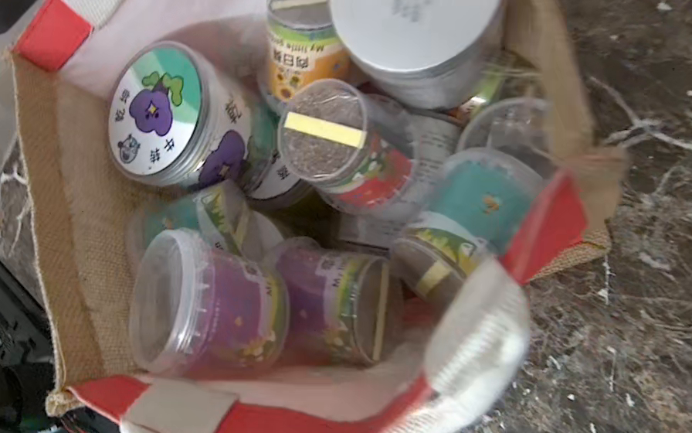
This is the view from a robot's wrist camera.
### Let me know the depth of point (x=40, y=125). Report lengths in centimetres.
24.9

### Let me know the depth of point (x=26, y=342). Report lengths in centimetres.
52.0

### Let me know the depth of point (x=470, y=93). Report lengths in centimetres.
32.4

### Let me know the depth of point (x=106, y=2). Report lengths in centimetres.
25.9

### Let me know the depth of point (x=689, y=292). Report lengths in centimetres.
36.2

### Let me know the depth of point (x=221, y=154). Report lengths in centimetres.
30.8

